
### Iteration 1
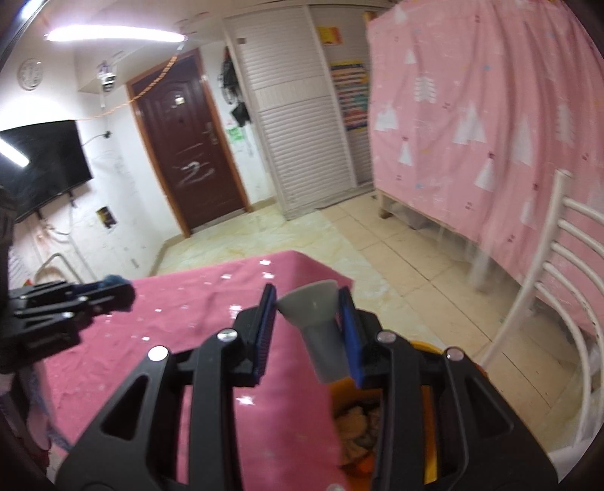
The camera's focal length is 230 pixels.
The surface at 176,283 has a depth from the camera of 0.3 m.
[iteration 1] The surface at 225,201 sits 2.5 m from the camera.
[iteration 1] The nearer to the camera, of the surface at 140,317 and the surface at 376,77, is the surface at 140,317.

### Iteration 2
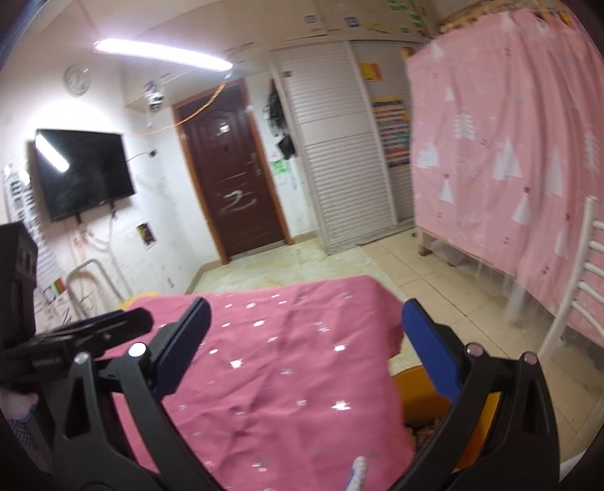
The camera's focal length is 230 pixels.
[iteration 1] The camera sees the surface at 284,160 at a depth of 1.9 m.
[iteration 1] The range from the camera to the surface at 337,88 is 1.8 m.
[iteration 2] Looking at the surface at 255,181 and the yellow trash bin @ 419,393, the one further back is the surface at 255,181.
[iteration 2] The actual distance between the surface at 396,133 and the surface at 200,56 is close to 1.8 m.
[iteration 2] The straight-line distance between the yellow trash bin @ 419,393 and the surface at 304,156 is 1.9 m.
